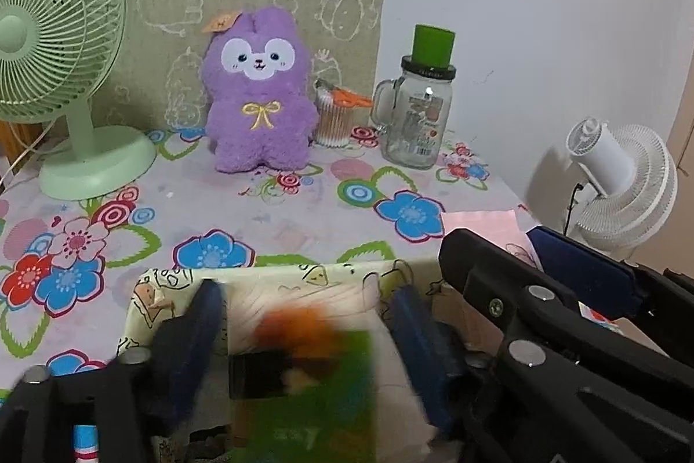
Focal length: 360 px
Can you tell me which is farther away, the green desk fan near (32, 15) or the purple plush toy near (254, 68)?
The purple plush toy is farther.

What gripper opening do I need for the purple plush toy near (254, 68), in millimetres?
Maybe 118 millimetres.

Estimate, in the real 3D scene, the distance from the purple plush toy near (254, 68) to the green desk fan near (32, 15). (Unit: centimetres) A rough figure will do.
It comes to 26 centimetres.

